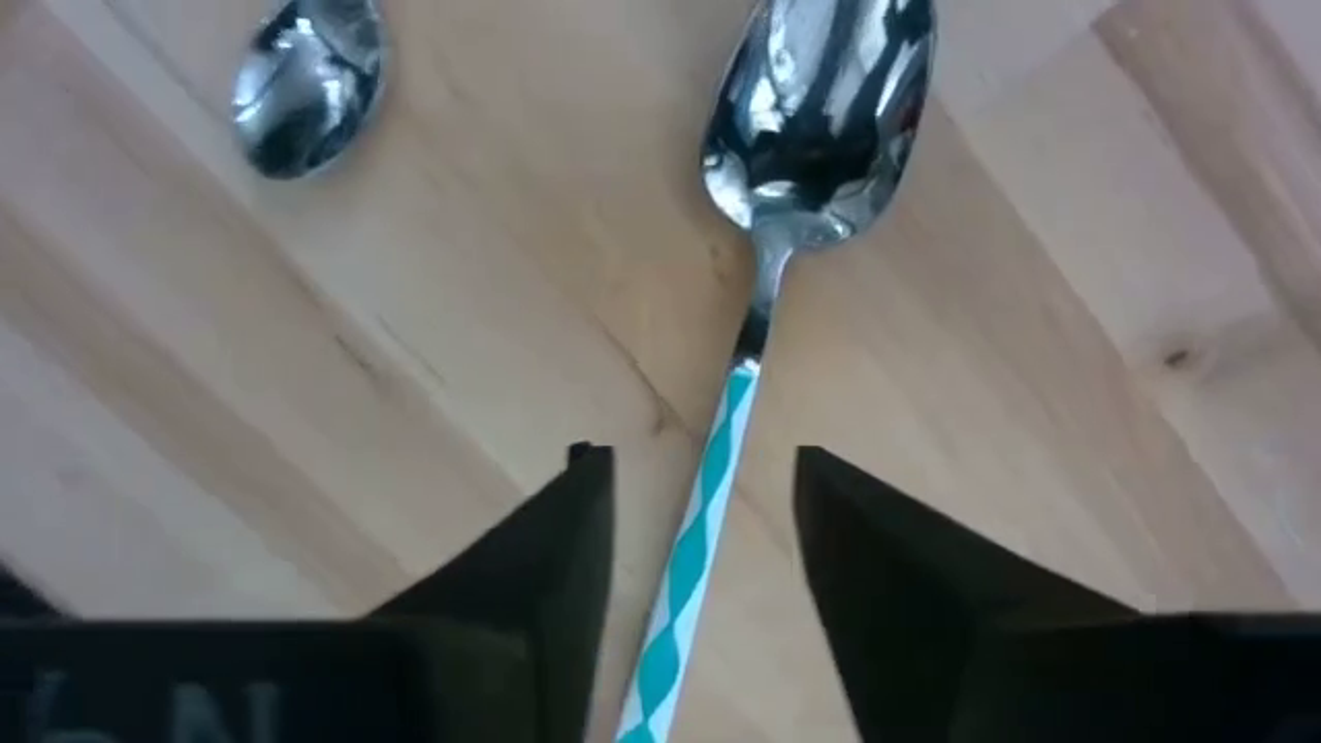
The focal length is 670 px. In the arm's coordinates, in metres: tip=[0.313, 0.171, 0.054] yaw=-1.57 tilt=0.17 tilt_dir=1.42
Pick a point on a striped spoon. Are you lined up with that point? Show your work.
Striped spoon: pixel (785, 246)
Spot straight below the gripper: (735, 392)
Error right in the picture ~ 0.008 m
Error up in the picture ~ 0.031 m
Picture right, in the arm's axes = (cos(yaw), sin(yaw)) = (cos(-1.57), sin(-1.57)) = (0.001, -1.000)
Picture up, in the arm's axes = (-sin(yaw), cos(yaw)) = (1.000, 0.001)
Move = error right * picture right + error up * picture up = 0.008 * (0.001, -1.000) + 0.031 * (1.000, 0.001) = (0.031, -0.008) m
Target = tip + move = (0.313, 0.171) + (0.031, -0.008) = (0.344, 0.163) m
Length of the move = sqrt(0.031**2 + (-0.008)**2) = 0.032 m
Lined up (within 0.02 m)? 0.032 >= 0.02, so no
